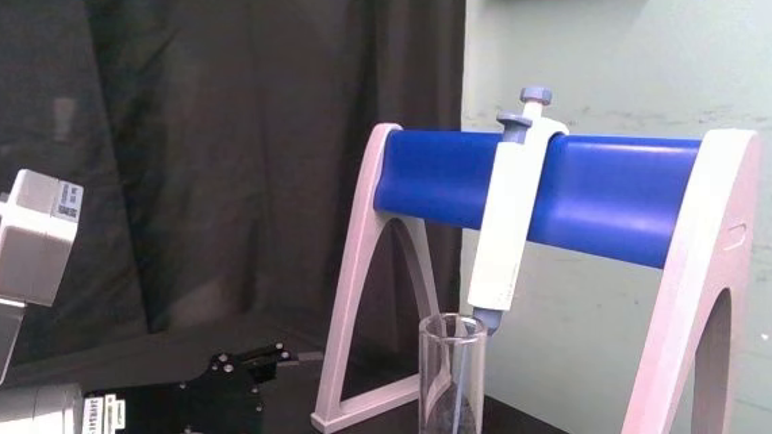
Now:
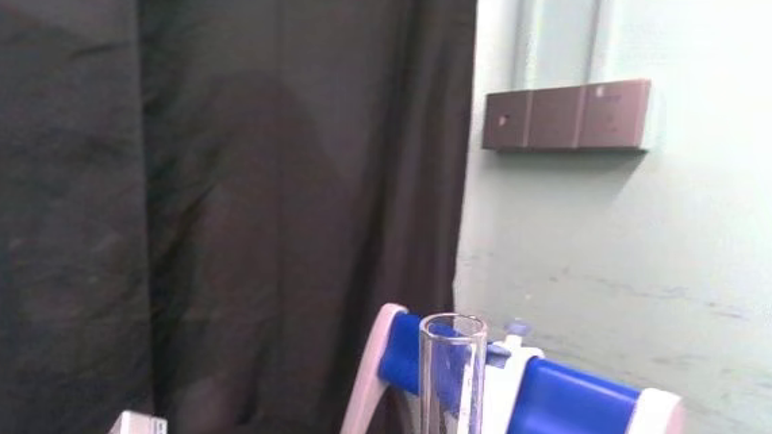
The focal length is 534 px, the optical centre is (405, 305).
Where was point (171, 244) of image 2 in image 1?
[132, 103]
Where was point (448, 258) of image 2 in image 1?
[451, 115]
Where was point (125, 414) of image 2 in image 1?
[20, 172]
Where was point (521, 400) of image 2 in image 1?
[544, 188]
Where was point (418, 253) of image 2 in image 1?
[417, 111]
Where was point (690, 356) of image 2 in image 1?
hidden
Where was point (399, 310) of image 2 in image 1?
[393, 127]
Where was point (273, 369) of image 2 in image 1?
[268, 251]
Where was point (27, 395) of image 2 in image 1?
out of view
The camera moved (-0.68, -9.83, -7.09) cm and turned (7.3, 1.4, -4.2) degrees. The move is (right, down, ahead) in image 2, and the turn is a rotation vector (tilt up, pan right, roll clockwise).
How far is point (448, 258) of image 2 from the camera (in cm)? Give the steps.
Match in image 1: (451, 115)
Lens distortion: small
Without the rotation = (451, 115) rotated by (-7.3, -1.4, 4.2) degrees = (447, 192)
Parallax in y = 192 − 258 = -66 px
Pixels from centre = 192 − 305 = -113 px
Depth = (focal length × move down − pixels from centre × move ahead) / parallax = (534 × (-9.83) − (-113) × (-7.09)) / (-66) = (-5249.22 − 801.17) / (-66) = -6050.39 / (-66) = 91.7 cm
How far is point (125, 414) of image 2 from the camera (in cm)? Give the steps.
Match in image 1: (20, 172)
Lens distortion: small
Without the rotation = (20, 172) rotated by (-7.3, -1.4, 4.2) degrees = (19, 213)
Parallax in y = 213 − 414 = -201 px
Pixels from centre = 213 − 305 = -92 px
Depth = (focal length × move down − pixels from centre × move ahead) / parallax = (534 × (-9.83) − (-92) × (-7.09)) / (-201) = (-5249.22 − 652.28) / (-201) = -5901.5 / (-201) = 29.4 cm
